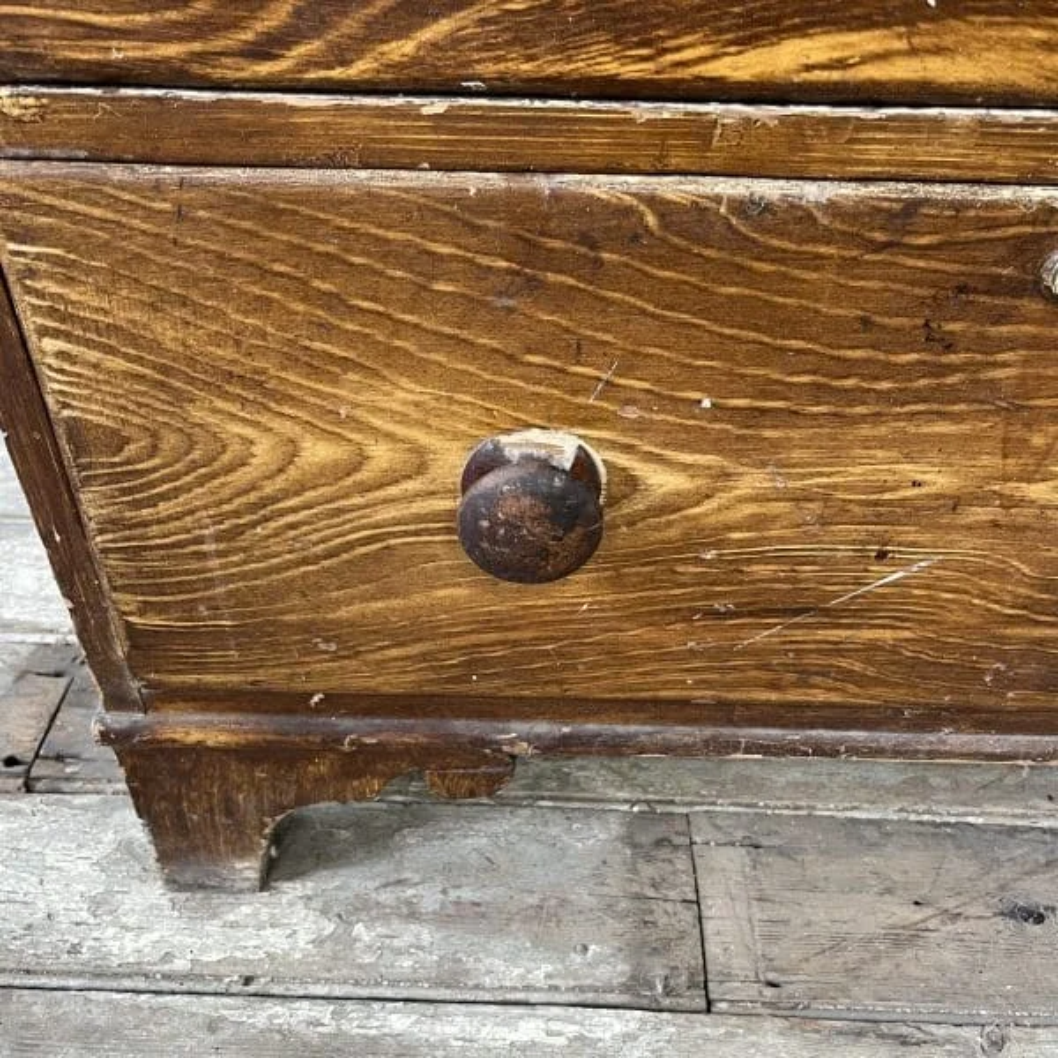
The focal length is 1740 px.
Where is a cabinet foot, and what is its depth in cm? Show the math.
Location: (263, 789)
Edges: (140, 813), (510, 760)
Apparent size = sqrt((510 - 140)**2 + (813 - 760)**2) = 374 px
Physical size ~ 15.2 cm
Depth = focal length * physical size / apparent size = 1740 * 15.2 / 374 = 70.7 cm
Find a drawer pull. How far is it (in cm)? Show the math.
Location: (531, 505)
Edges: (499, 579), (563, 434)
Apparent size = sqrt((563 - 499)**2 + (579 - 434)**2) = 158 px
Physical size ~ 5.4 cm
Depth = focal length * physical size / apparent size = 1740 * 5.4 / 158 = 59.5 cm
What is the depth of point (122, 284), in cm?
57.3
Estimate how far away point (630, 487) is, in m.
0.61
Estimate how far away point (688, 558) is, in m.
0.63
